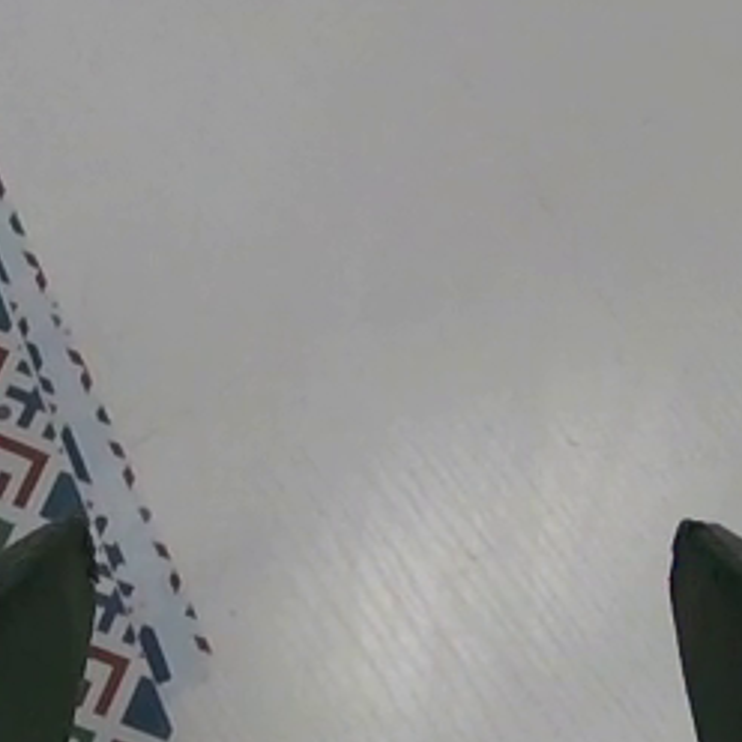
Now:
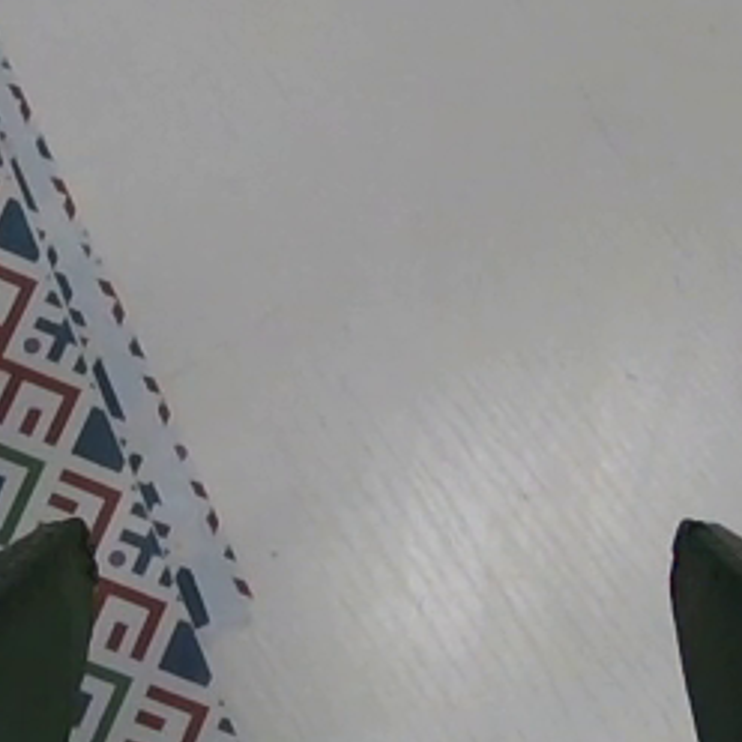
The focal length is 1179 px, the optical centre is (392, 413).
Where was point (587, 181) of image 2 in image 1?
[532, 258]
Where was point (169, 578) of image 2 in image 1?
[132, 636]
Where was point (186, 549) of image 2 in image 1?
[150, 607]
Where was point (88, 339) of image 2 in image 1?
[56, 406]
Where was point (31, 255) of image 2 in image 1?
[3, 326]
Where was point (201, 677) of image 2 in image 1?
[162, 731]
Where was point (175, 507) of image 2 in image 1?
[138, 567]
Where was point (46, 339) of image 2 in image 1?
[16, 406]
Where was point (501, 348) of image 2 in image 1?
[450, 416]
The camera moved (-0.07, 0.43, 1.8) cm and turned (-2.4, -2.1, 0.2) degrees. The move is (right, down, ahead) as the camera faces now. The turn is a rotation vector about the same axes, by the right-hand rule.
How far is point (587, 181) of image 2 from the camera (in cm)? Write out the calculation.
In image 1: (532, 258)
Lens distortion: small
With the camera's turn undone = (532, 258) rotated by (2.4, 2.1, -0.2) degrees = (576, 206)
Parallax in y = 206 - 181 = 25 px
Pixels from centre = 206 - 413 = -207 px
Depth = (focal length × move down - pixels from centre × move ahead) / parallax = (1179 × 0.43 - (-207) × 1.8) / 25 = (506.97 - (-372.6)) / 25 = 879.57 / 25 = 35.2 cm
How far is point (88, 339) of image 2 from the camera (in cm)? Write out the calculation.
In image 1: (56, 406)
Lens distortion: small
With the camera's turn undone = (56, 406) rotated by (2.4, 2.1, -0.2) degrees = (102, 358)
Parallax in y = 358 - 339 = 19 px
Pixels from centre = 358 - 413 = -55 px
Depth = (focal length × move down - pixels from centre × move ahead) / parallax = (1179 × 0.43 - (-55) × 1.8) / 19 = (506.97 - (-99)) / 19 = 605.97 / 19 = 31.9 cm
